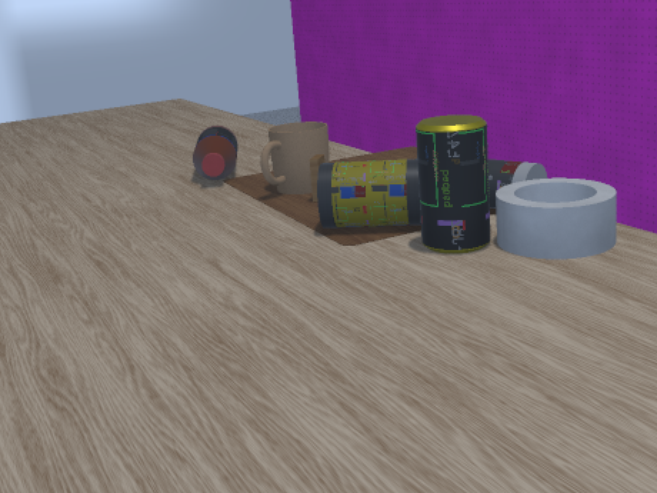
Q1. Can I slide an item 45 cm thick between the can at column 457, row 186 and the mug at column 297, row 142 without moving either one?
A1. No.

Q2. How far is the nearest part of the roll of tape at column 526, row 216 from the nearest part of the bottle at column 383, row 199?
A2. About 4 cm.

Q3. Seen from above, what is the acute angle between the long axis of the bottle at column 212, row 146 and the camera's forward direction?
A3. About 3 deg.

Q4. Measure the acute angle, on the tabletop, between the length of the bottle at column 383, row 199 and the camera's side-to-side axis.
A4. About 9 deg.

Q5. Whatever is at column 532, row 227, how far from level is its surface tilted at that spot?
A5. About 90 deg.

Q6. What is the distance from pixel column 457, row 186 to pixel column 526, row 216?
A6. About 7 cm.

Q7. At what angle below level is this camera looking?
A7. About 17 deg.

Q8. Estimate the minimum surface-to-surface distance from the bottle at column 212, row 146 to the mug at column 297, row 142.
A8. About 7 cm.

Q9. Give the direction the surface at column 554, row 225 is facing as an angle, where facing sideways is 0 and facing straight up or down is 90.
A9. About 0 deg.

